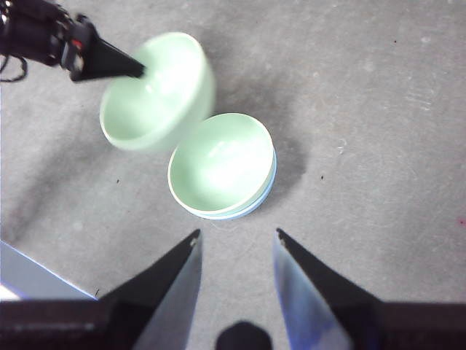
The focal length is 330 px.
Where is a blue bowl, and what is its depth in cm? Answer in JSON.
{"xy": [266, 192], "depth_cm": 38.0}
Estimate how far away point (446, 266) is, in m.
0.350
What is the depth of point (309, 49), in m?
0.511
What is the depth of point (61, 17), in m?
0.351
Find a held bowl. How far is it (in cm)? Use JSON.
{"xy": [156, 90], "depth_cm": 46.7}
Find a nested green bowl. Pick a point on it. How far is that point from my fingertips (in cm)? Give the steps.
Where the fingertips would meet: at (238, 237), depth ≈ 13.4 cm
Nested green bowl: at (219, 164), depth ≈ 43.4 cm
Ahead = object depth − fingertip depth = 43.4 − 13.4 = 30.0 cm
Right of the fingertips ≈ -2.5 cm
Down from the fingertips ≈ -3.9 cm
Total distance = √(ahead² + right² + down²) = √(30.0² + (-2.5)² + (-3.9)²) = 30.4 cm
